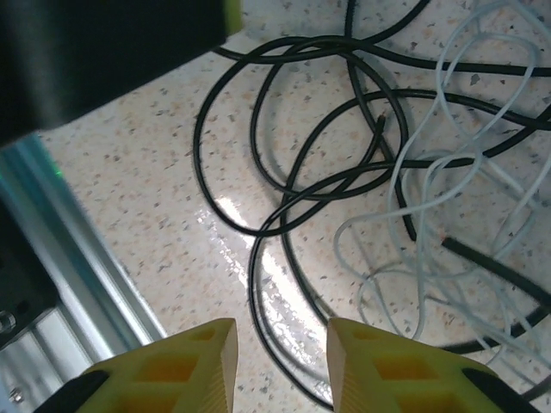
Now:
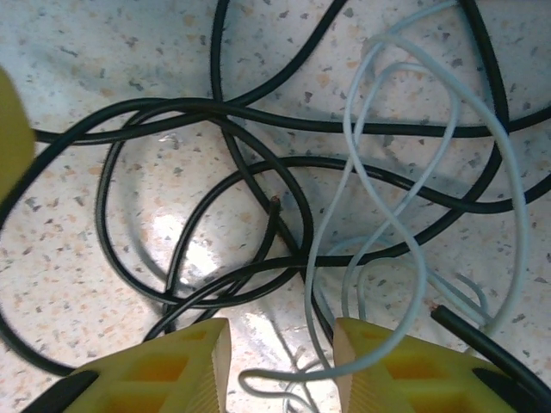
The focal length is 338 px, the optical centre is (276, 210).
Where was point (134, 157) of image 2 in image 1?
[276, 86]
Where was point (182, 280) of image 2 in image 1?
[298, 182]
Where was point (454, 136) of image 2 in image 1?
[532, 75]
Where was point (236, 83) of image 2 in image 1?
[359, 34]
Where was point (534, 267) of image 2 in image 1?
out of view
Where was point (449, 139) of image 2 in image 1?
[528, 78]
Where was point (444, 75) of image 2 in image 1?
[528, 28]
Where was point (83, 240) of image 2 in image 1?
[229, 147]
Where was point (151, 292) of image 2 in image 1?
[275, 186]
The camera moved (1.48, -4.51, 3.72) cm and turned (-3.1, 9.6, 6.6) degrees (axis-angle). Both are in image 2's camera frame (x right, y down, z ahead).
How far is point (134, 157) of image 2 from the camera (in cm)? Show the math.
In image 1: (276, 86)
Lens distortion: small
Without the rotation = (276, 86) rotated by (3.1, -9.6, -6.6) degrees = (202, 67)
Parallax in y = 67 - 157 = -90 px
Pixels from centre = 67 - 210 = -143 px
Depth = (focal length · move down - pixels from centre · move ahead) / parallax = (338 · (-4.51) - (-143) · 3.72) / (-90) = (-1524.38 - (-531.96)) / (-90) = -992.42 / (-90) = 11.0 cm
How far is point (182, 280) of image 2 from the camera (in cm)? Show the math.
In image 1: (298, 182)
Lens distortion: small
Without the rotation = (298, 182) rotated by (3.1, -9.6, -6.6) degrees = (237, 164)
Parallax in y = 164 - 280 = -116 px
Pixels from centre = 164 - 210 = -46 px
Depth = (focal length · move down - pixels from centre · move ahead) / parallax = (338 · (-4.51) - (-46) · 3.72) / (-116) = (-1524.38 - (-171.12)) / (-116) = -1353.26 / (-116) = 11.7 cm
